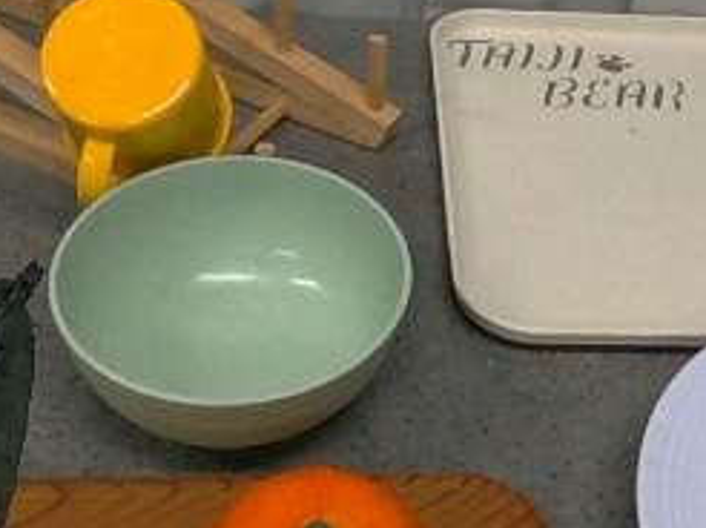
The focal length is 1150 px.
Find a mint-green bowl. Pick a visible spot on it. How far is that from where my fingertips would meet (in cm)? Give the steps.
Where the fingertips would meet: at (510, 324), depth ≈ 10.2 cm
Mint-green bowl: at (228, 291), depth ≈ 49.0 cm
Forward = object depth - fingertip depth = 49.0 - 10.2 = 38.8 cm
Right of the fingertips ≈ -8.1 cm
Down from the fingertips ≈ 5.6 cm
Distance = √(forward² + right² + down²) = √(38.8² + (-8.1)² + 5.6²) = 40.0 cm
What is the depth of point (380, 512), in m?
0.326
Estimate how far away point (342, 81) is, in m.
0.615
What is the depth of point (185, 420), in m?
0.389
